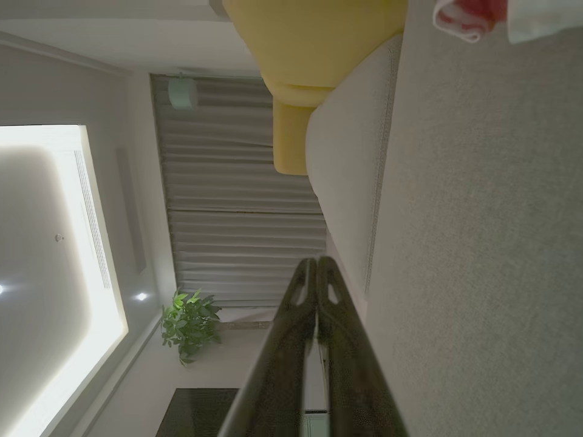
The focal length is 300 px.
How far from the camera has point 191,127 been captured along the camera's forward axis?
363.4 centimetres

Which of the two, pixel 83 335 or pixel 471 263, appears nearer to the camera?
pixel 471 263

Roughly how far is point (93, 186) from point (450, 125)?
343.4 cm

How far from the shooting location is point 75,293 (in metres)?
2.952

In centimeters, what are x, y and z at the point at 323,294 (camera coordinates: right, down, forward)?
(0.9, 2.1, 8.3)

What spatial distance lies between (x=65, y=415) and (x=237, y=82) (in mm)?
3597

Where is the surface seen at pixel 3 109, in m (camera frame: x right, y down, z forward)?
(-1.895, -0.717, 2.087)

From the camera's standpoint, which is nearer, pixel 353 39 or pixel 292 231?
pixel 353 39

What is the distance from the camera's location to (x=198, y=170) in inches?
148.78

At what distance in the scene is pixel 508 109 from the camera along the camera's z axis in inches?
6.33

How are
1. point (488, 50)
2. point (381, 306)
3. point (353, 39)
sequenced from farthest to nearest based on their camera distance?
point (353, 39)
point (381, 306)
point (488, 50)

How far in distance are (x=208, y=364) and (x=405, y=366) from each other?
354.6 cm

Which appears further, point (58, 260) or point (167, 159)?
point (167, 159)

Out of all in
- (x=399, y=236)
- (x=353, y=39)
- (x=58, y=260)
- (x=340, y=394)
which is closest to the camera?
(x=340, y=394)

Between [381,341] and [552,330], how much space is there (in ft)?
0.777

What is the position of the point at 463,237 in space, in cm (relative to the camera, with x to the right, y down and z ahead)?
(11.6, 1.2, 19.3)

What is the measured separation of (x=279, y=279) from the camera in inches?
163.59

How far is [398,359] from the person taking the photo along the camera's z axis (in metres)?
0.282

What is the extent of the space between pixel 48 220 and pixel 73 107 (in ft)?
3.268

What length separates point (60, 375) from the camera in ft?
8.952

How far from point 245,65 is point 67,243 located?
2.294 meters

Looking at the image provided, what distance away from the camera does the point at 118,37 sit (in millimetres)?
2052

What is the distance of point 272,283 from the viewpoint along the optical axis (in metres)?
4.190
